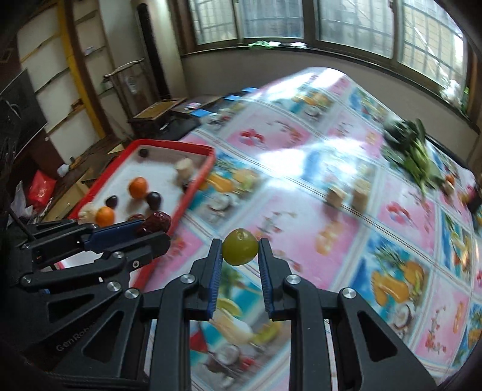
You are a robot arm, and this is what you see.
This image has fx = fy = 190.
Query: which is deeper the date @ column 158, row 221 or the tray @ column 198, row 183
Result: tray
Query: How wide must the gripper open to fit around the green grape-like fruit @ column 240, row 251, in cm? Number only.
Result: 2.4
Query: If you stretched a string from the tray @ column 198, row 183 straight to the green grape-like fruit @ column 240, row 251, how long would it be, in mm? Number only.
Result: 169
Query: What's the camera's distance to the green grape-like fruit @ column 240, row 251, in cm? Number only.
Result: 11.1
